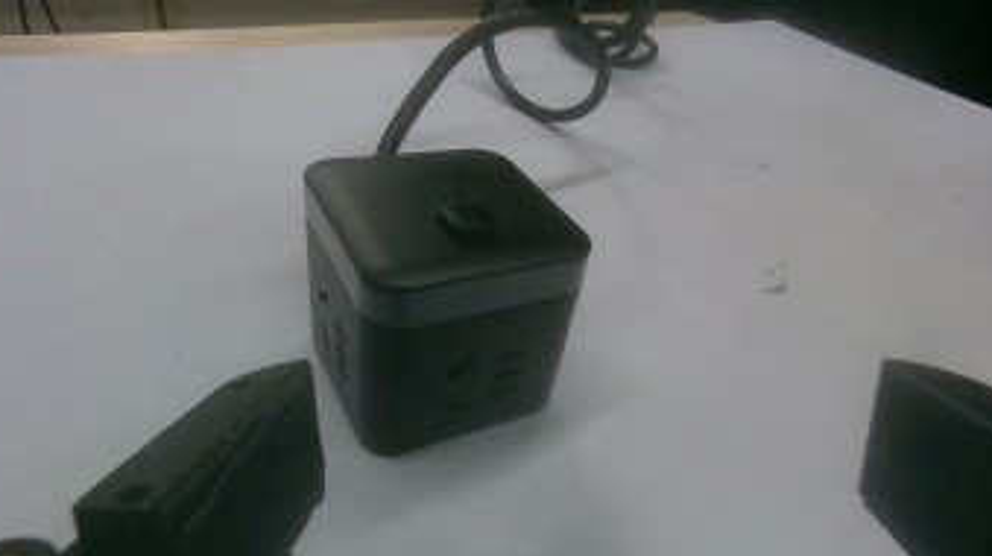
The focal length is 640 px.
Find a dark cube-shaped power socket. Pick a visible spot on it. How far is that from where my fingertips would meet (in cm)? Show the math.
Where the fingertips would meet: at (587, 387), depth ~ 11.2 cm
Dark cube-shaped power socket: at (449, 253), depth ~ 14.3 cm
Ahead = object depth - fingertip depth = 14.3 - 11.2 = 3.1 cm
Right of the fingertips ~ -2.8 cm
Down from the fingertips ~ -2.8 cm
Straight-line distance = sqrt(ahead**2 + right**2 + down**2) = sqrt(3.1**2 + (-2.8)**2 + (-2.8)**2) = 5.0 cm
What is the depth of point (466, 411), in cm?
17.0
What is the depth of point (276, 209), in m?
0.248
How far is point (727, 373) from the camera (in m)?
0.219
